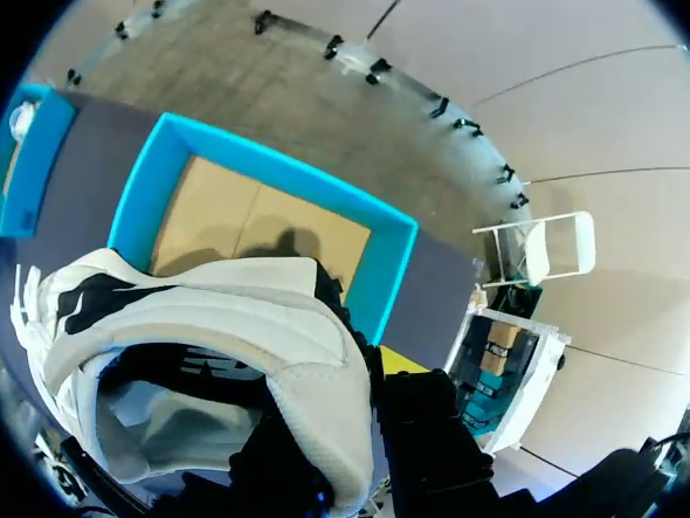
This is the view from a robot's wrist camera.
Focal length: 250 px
Operator: Is the point at [397, 87] out past 90 centimetres from the camera? Yes or no?
Robot: Yes
Operator: Is the point at [517, 262] out past 400 centimetres from the camera? Yes or no?
Robot: No
Operator: Is the point at [326, 62] out past 59 centimetres from the camera? Yes or no?
Robot: Yes
